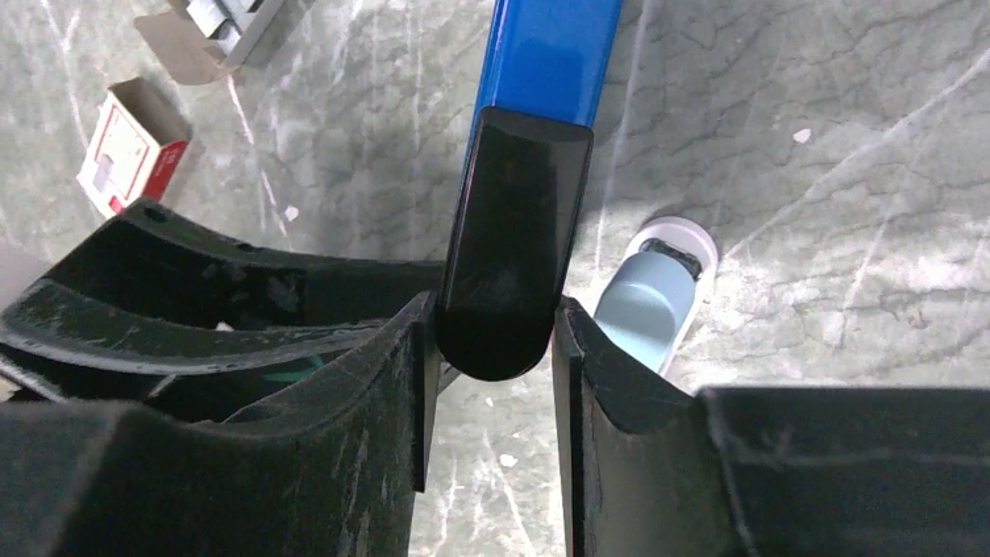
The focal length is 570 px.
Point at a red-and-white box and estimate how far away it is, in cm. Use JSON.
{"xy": [141, 134], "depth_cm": 25.3}
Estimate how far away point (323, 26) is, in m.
0.209
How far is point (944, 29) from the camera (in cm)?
13.2
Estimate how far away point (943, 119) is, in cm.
13.8
